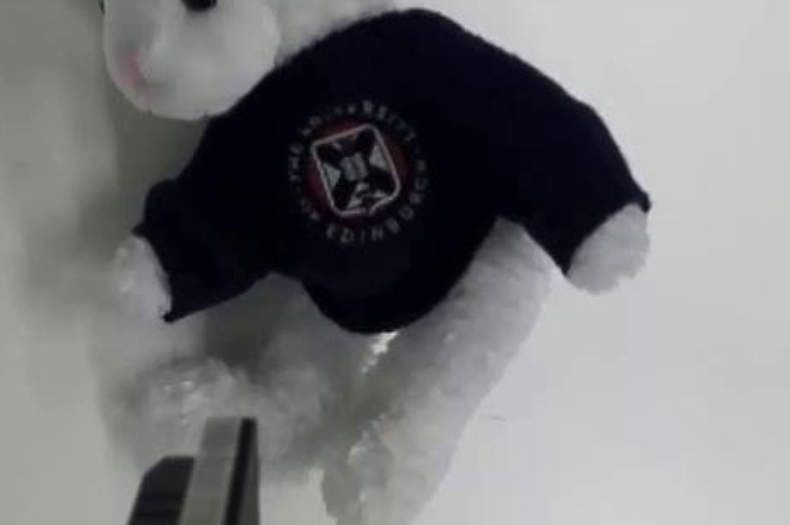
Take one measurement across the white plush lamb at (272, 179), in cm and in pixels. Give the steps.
Real size ≈ 17.0 cm
Endpoints: (120, 300), (463, 29)
Apparent size = √((463 − 120)² + (300 − 29)²) = 437 px
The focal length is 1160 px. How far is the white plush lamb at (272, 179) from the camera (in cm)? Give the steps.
Distance = focal length × real size / apparent size = 1160 × 17.0 / 437 = 45.1 cm
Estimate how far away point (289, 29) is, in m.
0.407
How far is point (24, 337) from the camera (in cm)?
49.8
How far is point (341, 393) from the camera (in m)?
0.499
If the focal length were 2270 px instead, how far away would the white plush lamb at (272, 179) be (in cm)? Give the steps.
Distance = focal length × real size / apparent size = 2270 × 17.0 / 437 = 88.3 cm
